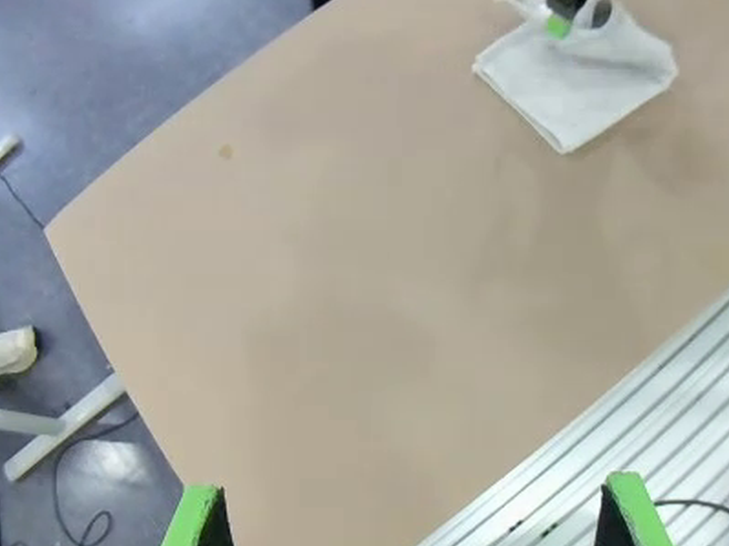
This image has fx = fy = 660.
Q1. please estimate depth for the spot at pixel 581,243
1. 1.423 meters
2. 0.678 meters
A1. 2. 0.678 meters

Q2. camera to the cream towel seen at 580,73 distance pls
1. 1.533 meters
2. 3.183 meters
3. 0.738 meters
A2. 3. 0.738 meters

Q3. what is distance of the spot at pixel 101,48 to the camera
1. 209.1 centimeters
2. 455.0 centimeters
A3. 1. 209.1 centimeters

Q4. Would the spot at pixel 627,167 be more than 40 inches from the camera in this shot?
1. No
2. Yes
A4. 1. No

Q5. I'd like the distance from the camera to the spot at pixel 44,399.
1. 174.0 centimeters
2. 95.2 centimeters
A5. 1. 174.0 centimeters

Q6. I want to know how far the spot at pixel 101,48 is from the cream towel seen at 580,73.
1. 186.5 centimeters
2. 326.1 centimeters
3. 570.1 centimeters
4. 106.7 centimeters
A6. 1. 186.5 centimeters

